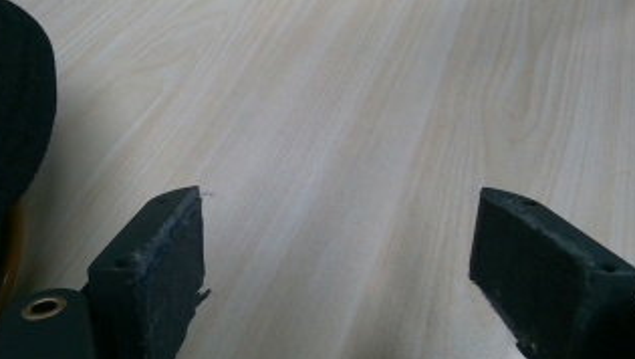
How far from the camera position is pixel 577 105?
197mm

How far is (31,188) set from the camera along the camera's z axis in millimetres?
179

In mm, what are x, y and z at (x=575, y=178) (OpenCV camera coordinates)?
(100, 0, 173)

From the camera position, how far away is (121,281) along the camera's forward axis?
6.7cm

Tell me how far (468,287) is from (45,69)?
0.529ft

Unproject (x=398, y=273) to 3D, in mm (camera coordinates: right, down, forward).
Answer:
(28, 32, 151)

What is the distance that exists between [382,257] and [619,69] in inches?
6.00

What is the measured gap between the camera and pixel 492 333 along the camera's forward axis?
138mm

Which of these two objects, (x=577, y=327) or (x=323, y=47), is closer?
(x=577, y=327)

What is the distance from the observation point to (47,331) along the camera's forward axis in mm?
59

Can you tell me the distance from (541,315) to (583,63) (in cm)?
17.7

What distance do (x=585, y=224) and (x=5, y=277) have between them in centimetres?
21.0

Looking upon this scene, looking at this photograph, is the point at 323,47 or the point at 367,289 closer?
the point at 367,289

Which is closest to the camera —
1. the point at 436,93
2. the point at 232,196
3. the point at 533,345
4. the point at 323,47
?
the point at 533,345

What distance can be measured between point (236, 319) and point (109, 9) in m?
0.212

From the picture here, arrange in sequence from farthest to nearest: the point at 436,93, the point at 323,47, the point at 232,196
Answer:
the point at 323,47
the point at 436,93
the point at 232,196

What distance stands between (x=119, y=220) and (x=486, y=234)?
5.27 inches

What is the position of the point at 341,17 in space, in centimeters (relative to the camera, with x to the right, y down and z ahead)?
(1.3, -8.9, 24.3)

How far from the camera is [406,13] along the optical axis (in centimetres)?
24.3

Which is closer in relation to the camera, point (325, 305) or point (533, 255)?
point (533, 255)

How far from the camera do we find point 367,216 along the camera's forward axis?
0.542ft

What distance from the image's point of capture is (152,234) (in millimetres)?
77

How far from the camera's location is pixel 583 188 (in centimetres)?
17.0
